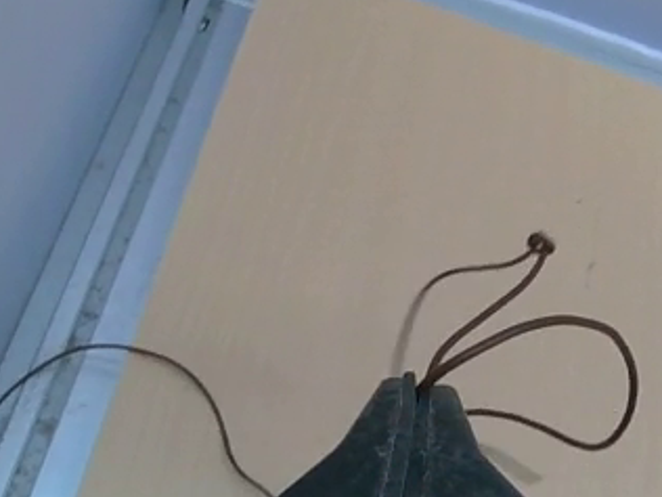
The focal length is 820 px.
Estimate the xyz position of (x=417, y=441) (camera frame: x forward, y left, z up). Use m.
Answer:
(0.109, -0.012, -0.026)

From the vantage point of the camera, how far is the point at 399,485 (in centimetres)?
9.3

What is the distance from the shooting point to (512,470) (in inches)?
14.67

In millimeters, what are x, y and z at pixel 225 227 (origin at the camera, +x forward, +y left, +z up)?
(410, 50, 9)

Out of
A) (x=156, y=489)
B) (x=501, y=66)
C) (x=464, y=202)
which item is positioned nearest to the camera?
(x=156, y=489)

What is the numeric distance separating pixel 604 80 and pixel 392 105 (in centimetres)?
15.1

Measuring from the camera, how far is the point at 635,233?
1.508ft

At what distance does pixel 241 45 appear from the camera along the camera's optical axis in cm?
47.1

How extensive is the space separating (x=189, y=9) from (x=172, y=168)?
114mm

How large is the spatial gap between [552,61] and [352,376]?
0.258 m

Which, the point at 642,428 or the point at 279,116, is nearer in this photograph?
the point at 642,428

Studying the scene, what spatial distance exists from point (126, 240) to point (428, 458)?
1.079 feet

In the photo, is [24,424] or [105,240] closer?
[24,424]

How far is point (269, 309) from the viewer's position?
15.47 inches

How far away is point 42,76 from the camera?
1.098 feet

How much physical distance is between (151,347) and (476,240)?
0.573 feet

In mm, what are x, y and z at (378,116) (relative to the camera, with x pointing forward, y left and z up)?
(465, -28, 73)

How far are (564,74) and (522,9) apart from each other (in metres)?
0.059

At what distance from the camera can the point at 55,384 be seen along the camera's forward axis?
1.221 feet

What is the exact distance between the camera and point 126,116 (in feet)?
1.480

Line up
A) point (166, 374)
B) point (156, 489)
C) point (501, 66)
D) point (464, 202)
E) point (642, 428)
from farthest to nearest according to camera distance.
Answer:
point (501, 66) > point (464, 202) > point (642, 428) > point (166, 374) > point (156, 489)

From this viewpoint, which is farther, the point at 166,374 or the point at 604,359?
the point at 604,359

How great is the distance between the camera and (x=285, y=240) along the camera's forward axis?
41.3cm
